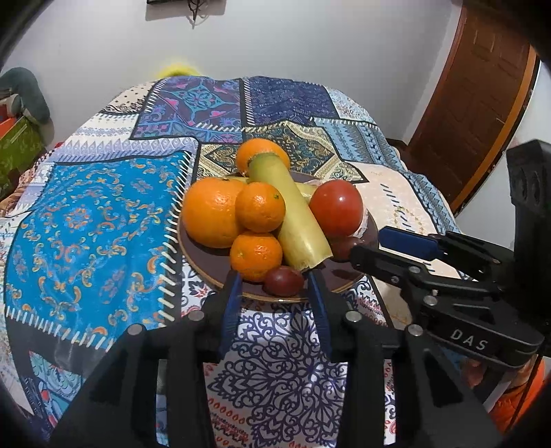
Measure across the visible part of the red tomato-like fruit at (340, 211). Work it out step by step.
True span: about 4.8 cm
Opposite edges: (325, 182), (352, 233)
Apparent span = sqrt((352 - 325)^2 + (233 - 182)^2) = 58 px
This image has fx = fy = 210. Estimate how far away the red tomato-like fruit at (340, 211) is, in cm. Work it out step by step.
Distance from the camera = focal length * true span / apparent span = 210 * 4.8 / 58 = 17.4 cm
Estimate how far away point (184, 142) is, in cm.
28.3
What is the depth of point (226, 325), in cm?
8.0
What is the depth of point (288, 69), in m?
1.03
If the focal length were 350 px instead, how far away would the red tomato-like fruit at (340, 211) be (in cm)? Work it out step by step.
Distance from the camera = focal length * true span / apparent span = 350 * 4.8 / 58 = 29.0 cm
